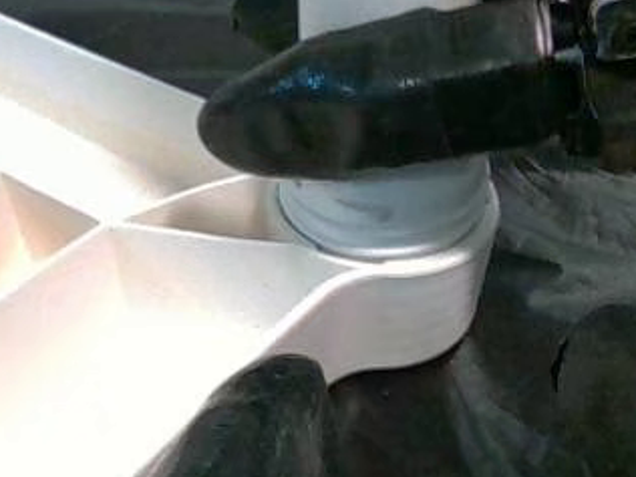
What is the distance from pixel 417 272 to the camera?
6.00 inches

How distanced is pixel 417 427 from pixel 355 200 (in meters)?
0.049

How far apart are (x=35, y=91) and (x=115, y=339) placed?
9.2cm

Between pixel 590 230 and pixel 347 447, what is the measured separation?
0.094 m

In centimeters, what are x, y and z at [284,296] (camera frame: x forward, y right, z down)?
(15.2, -0.6, 1.1)

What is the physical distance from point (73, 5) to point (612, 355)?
0.248m

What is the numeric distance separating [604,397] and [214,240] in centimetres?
7.9

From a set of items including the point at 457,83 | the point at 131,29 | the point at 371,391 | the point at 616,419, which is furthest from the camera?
the point at 131,29

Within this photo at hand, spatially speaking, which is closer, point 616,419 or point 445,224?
point 616,419

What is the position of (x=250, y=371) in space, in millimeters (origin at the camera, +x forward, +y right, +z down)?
(96, -8, 16)

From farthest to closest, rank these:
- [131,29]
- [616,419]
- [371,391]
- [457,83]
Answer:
[131,29] > [371,391] > [457,83] > [616,419]

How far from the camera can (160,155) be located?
7.86 inches

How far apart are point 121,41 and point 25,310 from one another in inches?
6.22

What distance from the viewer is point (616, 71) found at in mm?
122

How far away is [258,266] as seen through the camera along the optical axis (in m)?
0.150

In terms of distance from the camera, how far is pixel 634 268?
198 mm

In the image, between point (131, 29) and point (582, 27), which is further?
point (131, 29)

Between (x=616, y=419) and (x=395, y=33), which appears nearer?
(x=616, y=419)

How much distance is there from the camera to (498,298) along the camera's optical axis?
0.189 meters

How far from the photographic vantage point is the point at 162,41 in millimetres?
269

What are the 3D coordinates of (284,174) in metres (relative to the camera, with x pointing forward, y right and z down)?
(0.141, -0.005, -0.011)

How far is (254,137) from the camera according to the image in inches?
5.37

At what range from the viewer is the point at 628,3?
12.0cm
